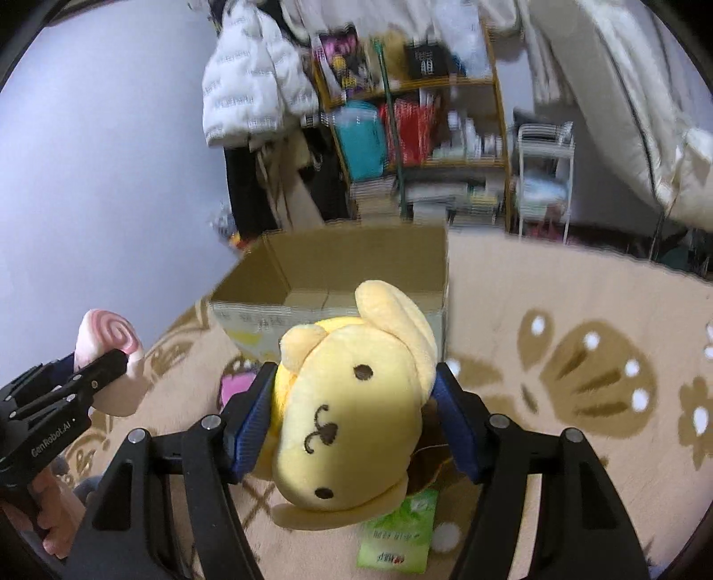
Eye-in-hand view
depth of the green packet at 397,531
Roughly is fine. Answer: about 15 centimetres
What's the distance to the spot at 358,204 from the camera position? Roughly is fine. Answer: about 116 centimetres
Not the pixel distance, the real one: how far is the spot at 358,204 from the green packet at 397,531? Roughly is fine. Answer: about 117 centimetres
How much greater is the camera distance to the spot at 201,213 than to the spot at 529,328? Roughly is fine. Answer: about 84 centimetres
what is distance of the spot at 333,288 to the camera
Roughly is fine. Answer: about 40 centimetres
Which is farther out, the spot at 455,74 or the spot at 198,132? Answer: the spot at 198,132
Quick one: depth of the spot at 215,111? Roughly is fine. Answer: about 67 centimetres
